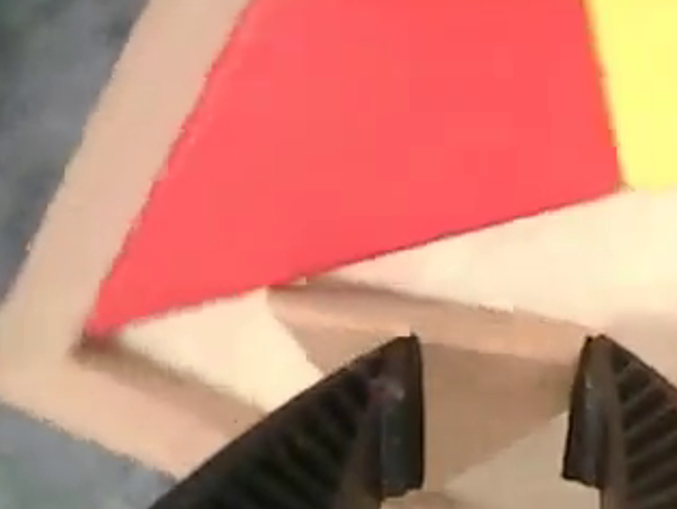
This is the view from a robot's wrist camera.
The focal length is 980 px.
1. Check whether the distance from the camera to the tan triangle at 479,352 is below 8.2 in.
yes
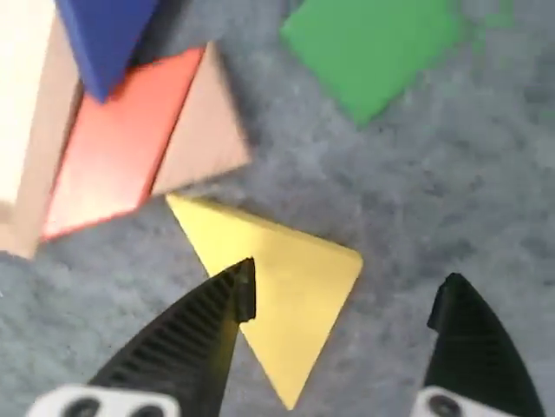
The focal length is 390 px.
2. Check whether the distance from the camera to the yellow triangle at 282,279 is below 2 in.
no
